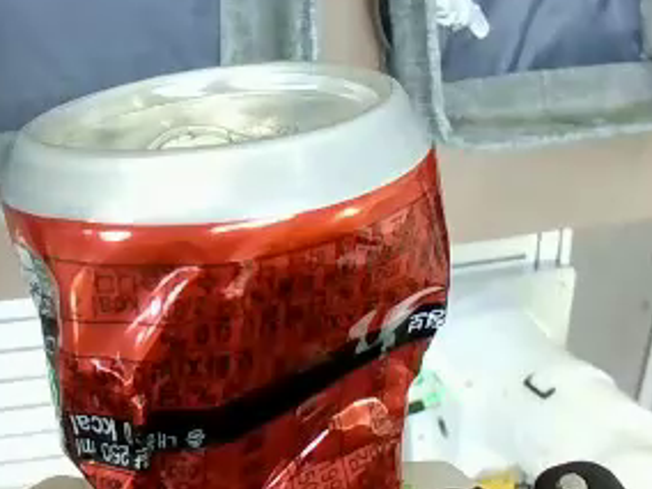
Seen from the camera, pixel (412, 28) lies at a depth of 54 cm.
Of the two, pixel (533, 136) and pixel (329, 478), the one nearest the camera is pixel (329, 478).
Checking pixel (462, 33) against pixel (28, 53), the one with less depth is pixel (28, 53).
Pixel (373, 127) and pixel (3, 33) differ in depth, and the closer of them is pixel (373, 127).
distance from pixel (28, 53) to pixel (462, 33) is roughly 31 cm
The distance from pixel (533, 136) to pixel (3, 33) is 36 cm.
